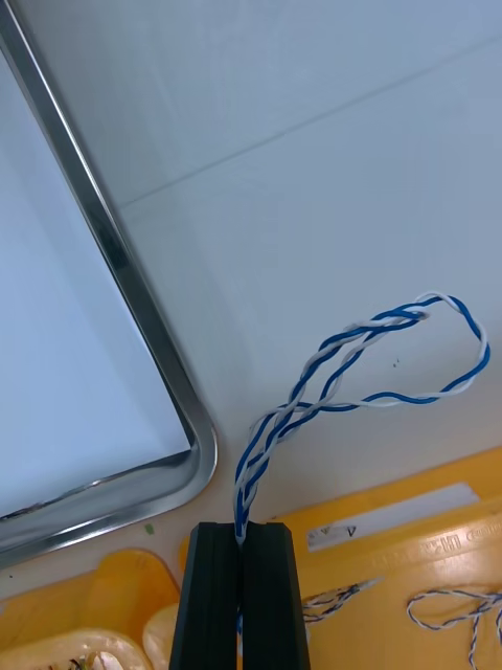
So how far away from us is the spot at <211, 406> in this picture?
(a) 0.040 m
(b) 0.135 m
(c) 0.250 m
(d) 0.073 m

c

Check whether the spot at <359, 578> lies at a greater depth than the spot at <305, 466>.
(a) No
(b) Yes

a

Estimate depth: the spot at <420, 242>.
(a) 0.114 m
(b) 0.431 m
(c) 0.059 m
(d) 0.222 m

d

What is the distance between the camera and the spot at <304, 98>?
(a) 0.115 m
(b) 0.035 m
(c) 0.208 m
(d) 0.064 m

c

